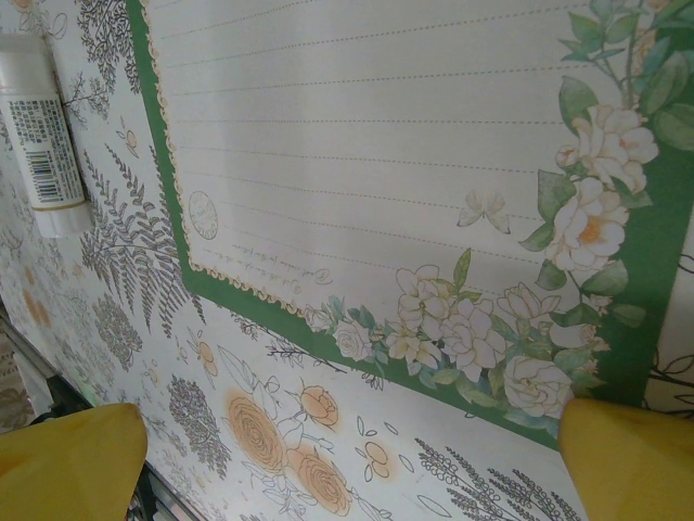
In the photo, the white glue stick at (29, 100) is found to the left of the gripper.
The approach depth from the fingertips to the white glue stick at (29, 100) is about 14.6 cm.
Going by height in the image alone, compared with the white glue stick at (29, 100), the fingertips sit lower.
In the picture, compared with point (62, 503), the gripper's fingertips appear higher.
